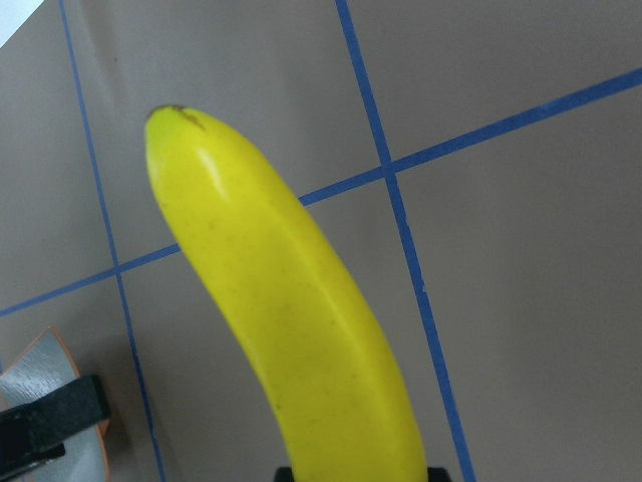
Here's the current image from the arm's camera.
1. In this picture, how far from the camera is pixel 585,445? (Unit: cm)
32.8 cm
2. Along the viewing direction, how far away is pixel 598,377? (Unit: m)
0.319 m
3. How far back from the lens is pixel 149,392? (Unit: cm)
61.1 cm
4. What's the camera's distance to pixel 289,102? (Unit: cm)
43.8 cm
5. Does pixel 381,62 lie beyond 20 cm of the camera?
yes
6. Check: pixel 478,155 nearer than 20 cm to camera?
no
